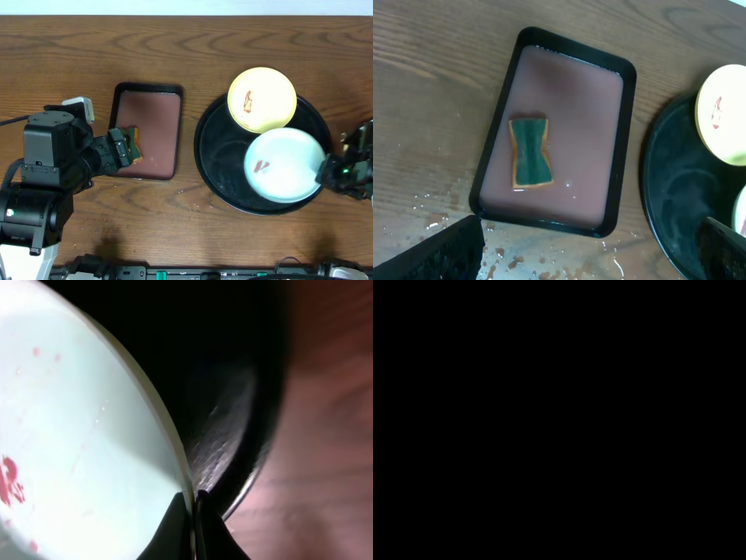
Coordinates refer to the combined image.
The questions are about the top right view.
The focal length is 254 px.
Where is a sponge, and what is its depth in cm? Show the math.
Pixel: (531, 152)
Opposite edges: (527, 118), (533, 185)
Apparent size = sqrt((533 - 527)^2 + (185 - 118)^2) = 67 px
Real size: about 9.0 cm
Depth = focal length * real size / apparent size = 254 * 9.0 / 67 = 34.1 cm
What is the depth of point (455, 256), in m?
0.08
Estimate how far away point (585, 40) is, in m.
0.43
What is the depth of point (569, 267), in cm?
34.1
